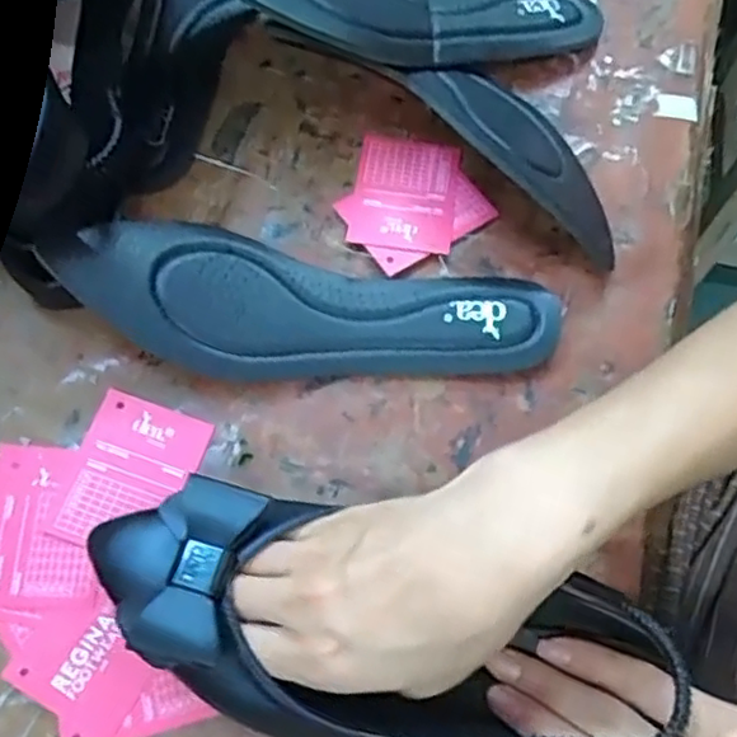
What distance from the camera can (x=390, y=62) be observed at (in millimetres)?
415

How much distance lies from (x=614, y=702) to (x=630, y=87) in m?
0.342

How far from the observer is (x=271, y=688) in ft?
0.995

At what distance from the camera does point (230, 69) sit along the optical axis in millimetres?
466

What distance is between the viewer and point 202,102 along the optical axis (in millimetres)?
455

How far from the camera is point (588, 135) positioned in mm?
448

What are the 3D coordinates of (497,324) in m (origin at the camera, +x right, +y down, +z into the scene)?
(0.065, -0.022, 0.391)

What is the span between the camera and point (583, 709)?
310mm

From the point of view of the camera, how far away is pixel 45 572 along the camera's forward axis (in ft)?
1.153

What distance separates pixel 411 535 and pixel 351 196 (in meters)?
0.217

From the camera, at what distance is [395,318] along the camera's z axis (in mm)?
395

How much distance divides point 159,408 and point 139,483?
3.8 cm

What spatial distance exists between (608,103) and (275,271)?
0.224 meters

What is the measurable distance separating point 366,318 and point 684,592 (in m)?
0.215

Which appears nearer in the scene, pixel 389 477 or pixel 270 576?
pixel 270 576

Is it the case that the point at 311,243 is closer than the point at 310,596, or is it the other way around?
the point at 310,596

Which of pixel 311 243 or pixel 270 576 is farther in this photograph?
pixel 311 243

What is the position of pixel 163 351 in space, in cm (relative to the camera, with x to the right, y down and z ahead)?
(-9.9, -0.8, 37.5)

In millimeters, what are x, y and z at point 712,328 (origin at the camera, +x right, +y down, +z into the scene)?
(135, -16, 304)

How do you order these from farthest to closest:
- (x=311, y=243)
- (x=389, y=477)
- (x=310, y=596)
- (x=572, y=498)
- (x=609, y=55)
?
(x=609, y=55) > (x=311, y=243) > (x=389, y=477) > (x=310, y=596) > (x=572, y=498)

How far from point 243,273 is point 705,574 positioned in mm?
282

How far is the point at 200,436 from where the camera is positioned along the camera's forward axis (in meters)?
0.379

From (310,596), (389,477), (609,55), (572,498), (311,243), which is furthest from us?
(609,55)
